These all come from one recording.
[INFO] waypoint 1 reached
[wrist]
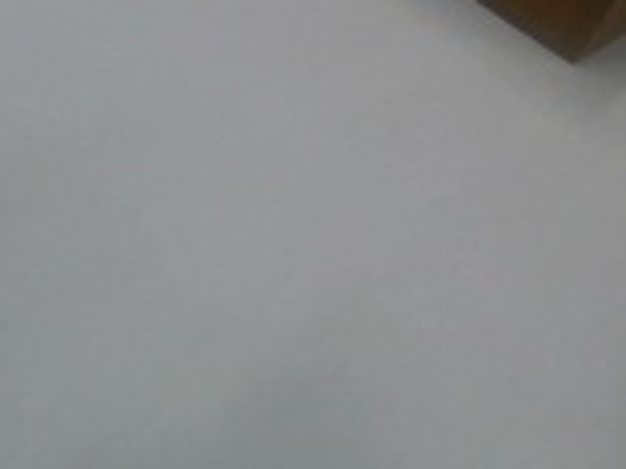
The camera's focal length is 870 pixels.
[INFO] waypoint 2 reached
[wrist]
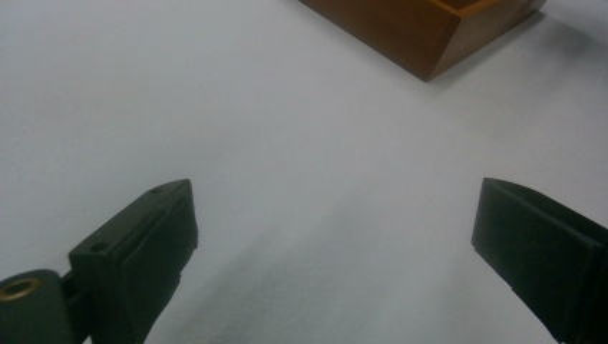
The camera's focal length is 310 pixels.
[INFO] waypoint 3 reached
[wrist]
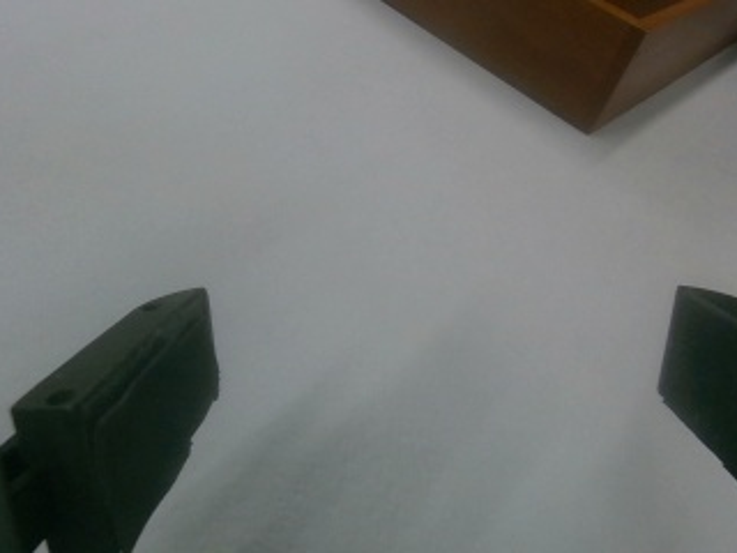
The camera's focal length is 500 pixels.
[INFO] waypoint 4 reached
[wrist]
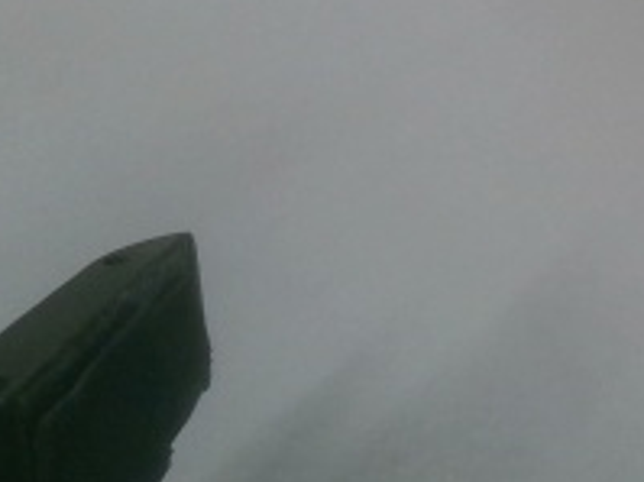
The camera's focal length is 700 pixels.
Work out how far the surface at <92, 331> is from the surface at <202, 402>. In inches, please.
2.7
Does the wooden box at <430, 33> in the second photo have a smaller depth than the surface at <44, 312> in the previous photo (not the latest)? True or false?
false
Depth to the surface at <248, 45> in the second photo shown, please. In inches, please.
9.2
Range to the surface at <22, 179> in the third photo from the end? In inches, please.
5.6
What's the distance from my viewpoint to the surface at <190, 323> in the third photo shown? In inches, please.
3.2
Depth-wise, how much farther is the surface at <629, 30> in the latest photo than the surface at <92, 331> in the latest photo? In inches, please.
5.2
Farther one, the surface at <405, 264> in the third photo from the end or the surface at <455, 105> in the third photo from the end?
surface at <455, 105> in the third photo from the end
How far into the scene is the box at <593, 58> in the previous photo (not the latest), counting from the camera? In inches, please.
8.4
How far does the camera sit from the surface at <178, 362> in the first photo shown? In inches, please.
6.2
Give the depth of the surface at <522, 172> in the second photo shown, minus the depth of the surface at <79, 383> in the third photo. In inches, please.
5.2
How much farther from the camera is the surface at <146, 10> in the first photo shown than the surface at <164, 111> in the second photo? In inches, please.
1.7
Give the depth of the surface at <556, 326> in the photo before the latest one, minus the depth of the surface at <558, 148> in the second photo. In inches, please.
-2.0
